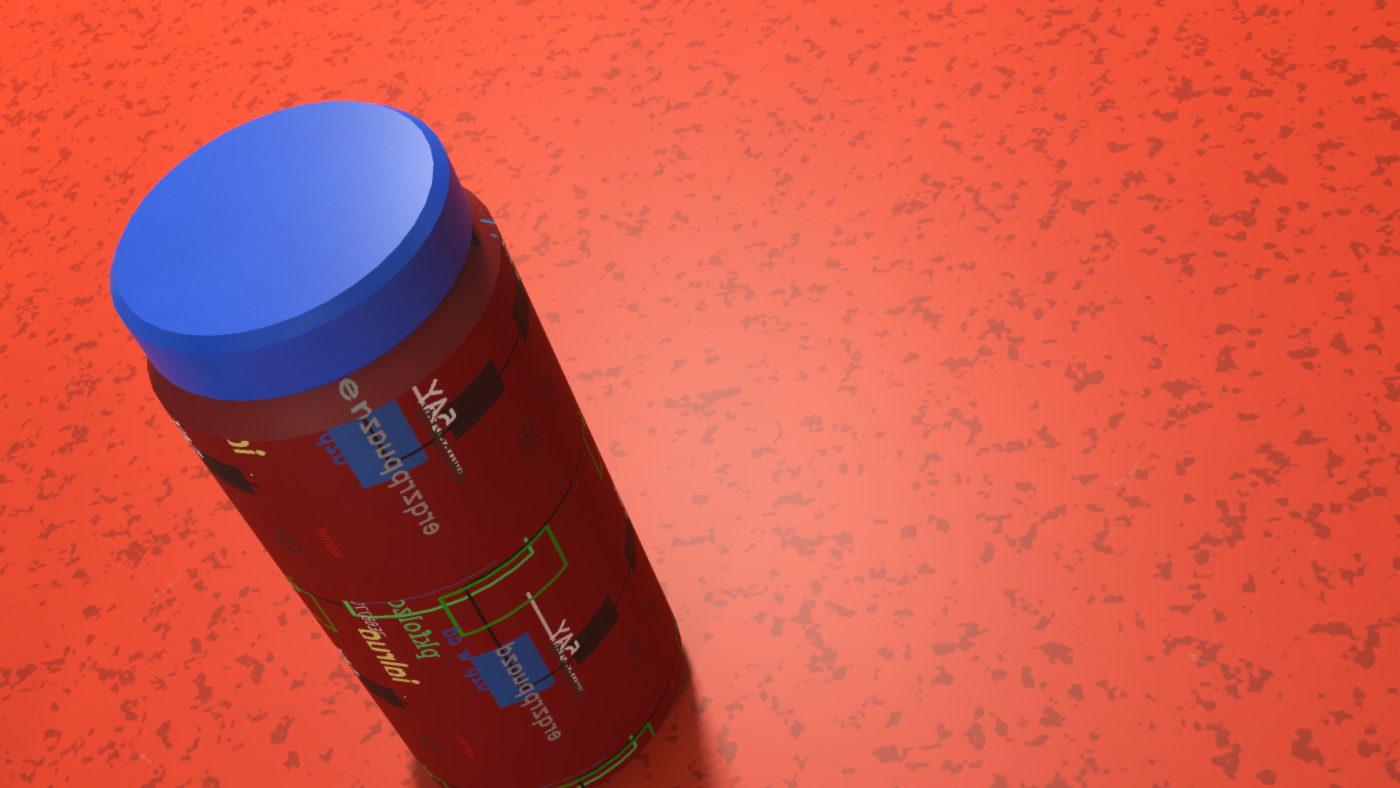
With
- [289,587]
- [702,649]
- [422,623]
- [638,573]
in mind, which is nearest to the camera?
[422,623]

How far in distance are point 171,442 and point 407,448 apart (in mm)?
215

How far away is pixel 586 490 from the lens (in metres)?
0.326

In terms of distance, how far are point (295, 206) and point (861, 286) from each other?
0.649 feet

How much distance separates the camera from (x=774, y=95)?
511 millimetres

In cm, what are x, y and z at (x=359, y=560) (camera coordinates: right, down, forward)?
(-5.9, 2.9, 30.0)

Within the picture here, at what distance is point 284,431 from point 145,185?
1.030 ft

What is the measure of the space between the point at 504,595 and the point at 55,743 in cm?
16.1

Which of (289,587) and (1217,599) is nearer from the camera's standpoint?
(1217,599)

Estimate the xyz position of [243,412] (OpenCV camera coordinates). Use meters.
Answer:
(-0.073, 0.003, 0.279)

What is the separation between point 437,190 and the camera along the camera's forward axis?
278mm

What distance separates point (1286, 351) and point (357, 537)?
22.3cm

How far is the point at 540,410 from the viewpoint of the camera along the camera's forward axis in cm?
30.6

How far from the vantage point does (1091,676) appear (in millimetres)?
358

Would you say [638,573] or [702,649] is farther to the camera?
[702,649]

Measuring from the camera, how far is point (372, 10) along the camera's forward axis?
0.596 m

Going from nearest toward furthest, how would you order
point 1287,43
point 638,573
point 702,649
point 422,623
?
point 422,623 < point 638,573 < point 702,649 < point 1287,43

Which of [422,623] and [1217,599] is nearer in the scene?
[422,623]

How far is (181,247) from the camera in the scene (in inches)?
11.16

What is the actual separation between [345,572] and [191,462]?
18.1 cm

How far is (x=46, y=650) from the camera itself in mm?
436

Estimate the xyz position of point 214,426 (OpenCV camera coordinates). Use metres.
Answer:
(-0.078, 0.005, 0.281)

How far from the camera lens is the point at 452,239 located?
280mm
